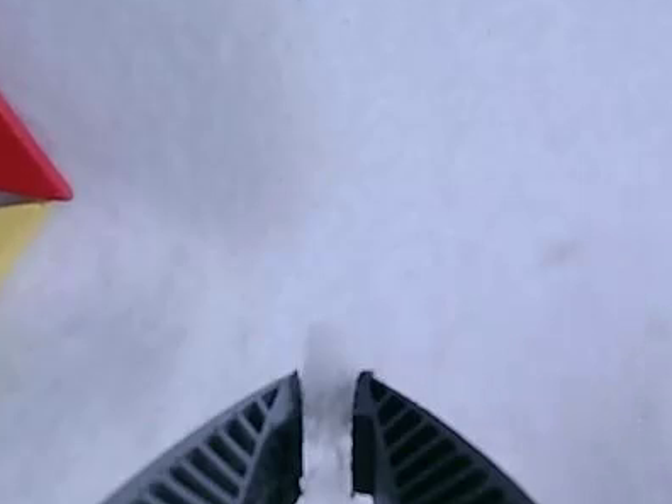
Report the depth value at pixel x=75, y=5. around 14.8 centimetres
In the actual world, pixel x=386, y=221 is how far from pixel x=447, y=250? around 1.4 centimetres
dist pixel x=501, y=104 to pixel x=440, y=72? around 1.4 centimetres
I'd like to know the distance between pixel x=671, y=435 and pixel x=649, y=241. around 4.4 centimetres
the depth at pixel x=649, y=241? around 16.3 centimetres
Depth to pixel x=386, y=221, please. around 15.7 centimetres
